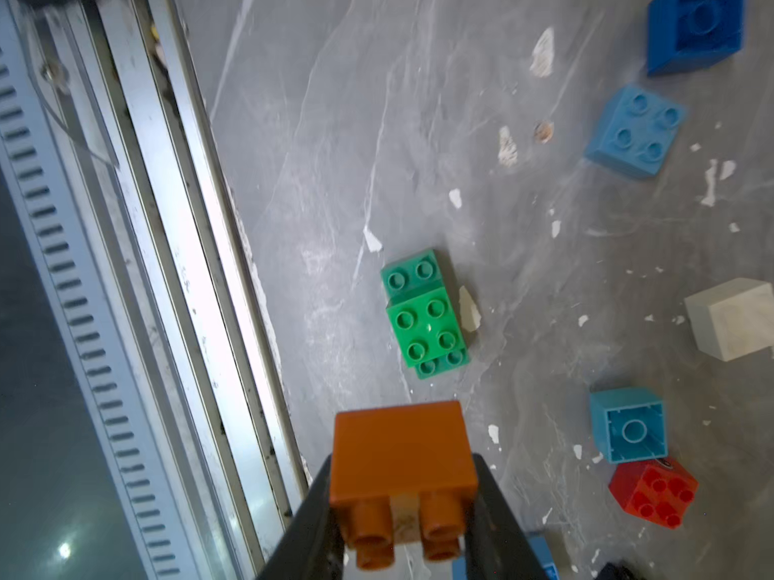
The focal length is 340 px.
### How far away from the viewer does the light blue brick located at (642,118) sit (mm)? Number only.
172

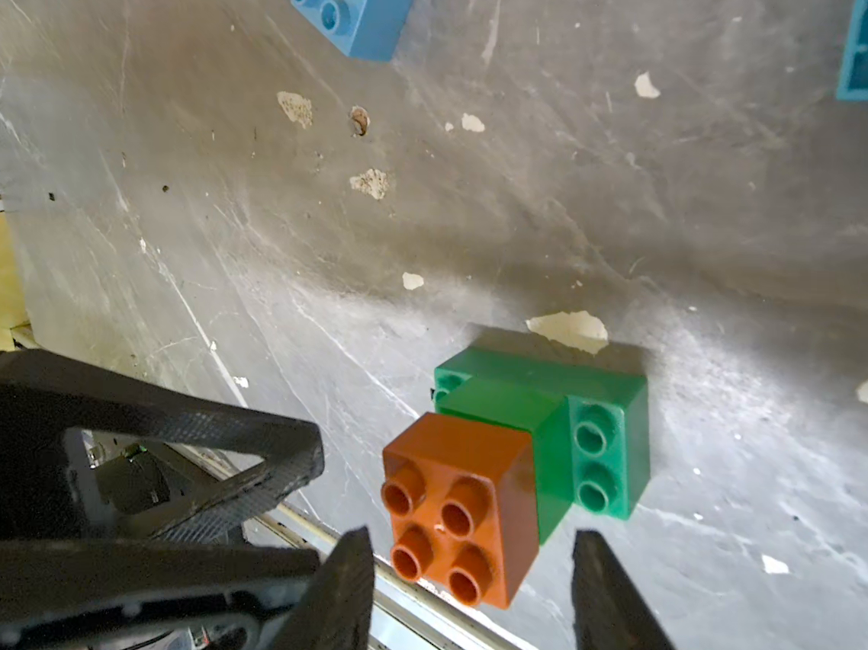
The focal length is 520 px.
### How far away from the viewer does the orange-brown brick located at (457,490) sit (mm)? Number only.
112

